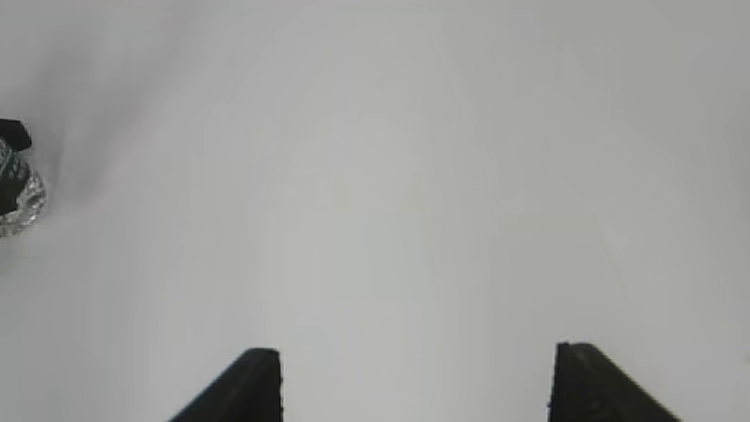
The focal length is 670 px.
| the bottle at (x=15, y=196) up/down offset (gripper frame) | Down by 83 millimeters. |
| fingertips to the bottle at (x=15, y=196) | 446 millimeters. |
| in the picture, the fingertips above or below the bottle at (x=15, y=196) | Below. |
